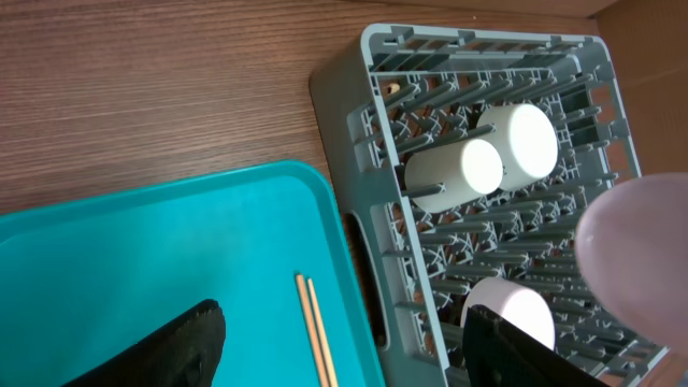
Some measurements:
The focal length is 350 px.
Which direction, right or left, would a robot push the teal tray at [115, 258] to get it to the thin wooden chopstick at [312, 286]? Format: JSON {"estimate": "right"}
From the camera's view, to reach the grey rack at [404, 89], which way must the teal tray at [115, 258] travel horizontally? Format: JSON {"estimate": "right"}
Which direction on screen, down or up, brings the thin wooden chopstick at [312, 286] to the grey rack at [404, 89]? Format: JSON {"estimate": "up"}
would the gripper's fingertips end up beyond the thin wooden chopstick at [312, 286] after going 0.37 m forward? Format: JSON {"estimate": true}
